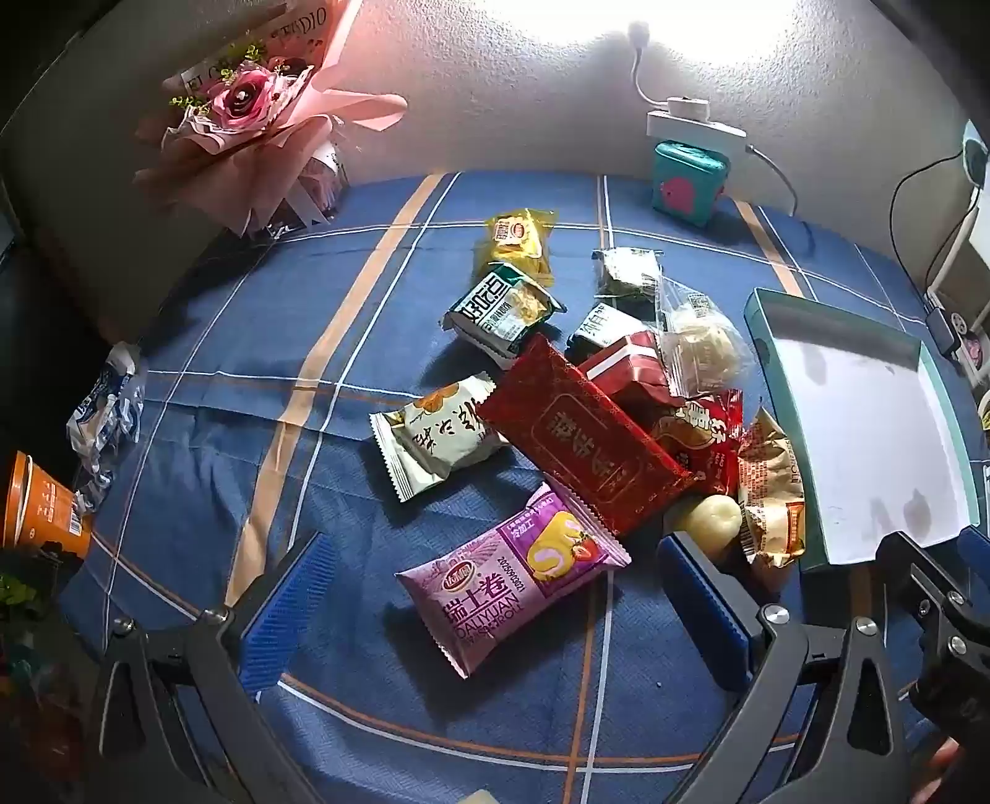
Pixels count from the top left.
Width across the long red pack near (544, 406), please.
Approximately 5.3 centimeters.
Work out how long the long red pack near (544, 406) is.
It's about 11.6 centimeters long.
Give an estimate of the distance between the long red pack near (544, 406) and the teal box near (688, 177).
approx 33.6 centimeters
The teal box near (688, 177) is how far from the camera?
The teal box near (688, 177) sits about 31.1 centimeters away.
